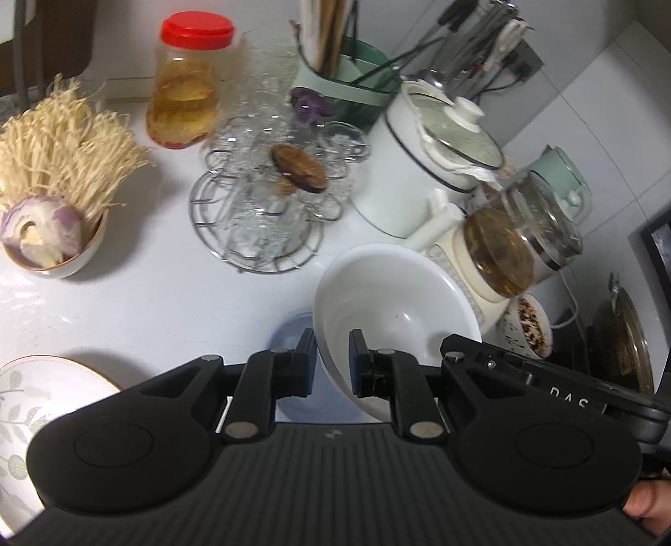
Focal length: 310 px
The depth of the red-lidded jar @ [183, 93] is 30.6 cm.
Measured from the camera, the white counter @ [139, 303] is 25.5 cm away.
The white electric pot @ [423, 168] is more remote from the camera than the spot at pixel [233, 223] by 8.3 cm.
